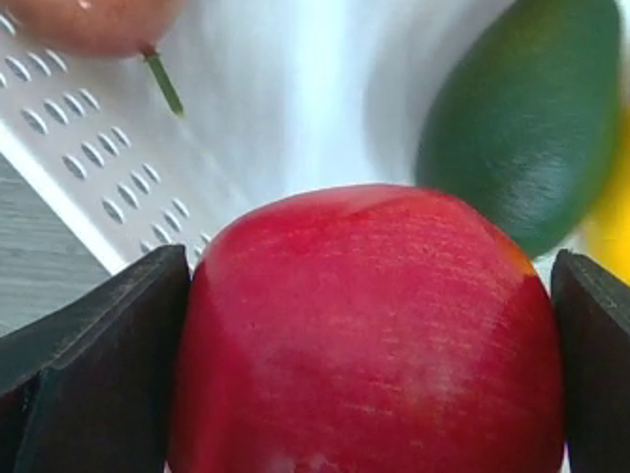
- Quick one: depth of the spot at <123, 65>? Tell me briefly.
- Roughly 24.9 centimeters.
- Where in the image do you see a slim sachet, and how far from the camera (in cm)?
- I don't see any slim sachet in this image.
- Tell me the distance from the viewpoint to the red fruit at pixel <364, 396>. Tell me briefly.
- Roughly 10.8 centimeters from the viewpoint.
